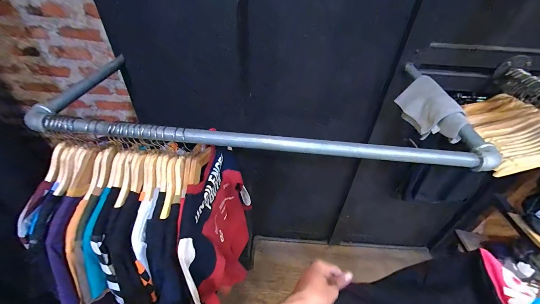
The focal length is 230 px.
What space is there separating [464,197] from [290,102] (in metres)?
1.007

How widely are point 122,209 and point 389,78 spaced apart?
0.882 m

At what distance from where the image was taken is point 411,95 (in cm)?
67.9

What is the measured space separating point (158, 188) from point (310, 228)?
1.241 m

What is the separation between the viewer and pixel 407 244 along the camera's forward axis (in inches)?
56.65

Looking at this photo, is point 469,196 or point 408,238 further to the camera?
point 408,238

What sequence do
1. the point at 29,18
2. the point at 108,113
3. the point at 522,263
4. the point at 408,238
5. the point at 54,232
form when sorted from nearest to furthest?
the point at 54,232 → the point at 29,18 → the point at 108,113 → the point at 522,263 → the point at 408,238

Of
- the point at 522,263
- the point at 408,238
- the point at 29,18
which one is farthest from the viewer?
the point at 408,238

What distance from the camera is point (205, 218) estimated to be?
21.67 inches

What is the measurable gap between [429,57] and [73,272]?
44.62 inches

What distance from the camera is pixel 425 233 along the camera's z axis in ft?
4.545

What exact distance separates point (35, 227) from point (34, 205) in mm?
45

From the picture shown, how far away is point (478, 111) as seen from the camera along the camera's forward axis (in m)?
0.777

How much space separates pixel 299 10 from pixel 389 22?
0.283 metres

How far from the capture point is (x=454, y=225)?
51.51 inches

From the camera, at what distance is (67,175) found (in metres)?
0.503

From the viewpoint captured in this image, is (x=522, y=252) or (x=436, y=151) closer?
(x=436, y=151)

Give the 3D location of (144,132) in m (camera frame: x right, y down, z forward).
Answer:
(-0.251, -0.038, 0.469)

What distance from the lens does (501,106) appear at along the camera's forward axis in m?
0.758

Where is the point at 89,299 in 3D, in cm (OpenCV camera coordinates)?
(-40.0, 32.8, 52.1)

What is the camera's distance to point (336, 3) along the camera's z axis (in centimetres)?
72.3

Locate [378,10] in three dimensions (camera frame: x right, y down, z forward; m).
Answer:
(0.331, -0.431, 0.716)

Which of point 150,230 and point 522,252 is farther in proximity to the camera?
point 522,252
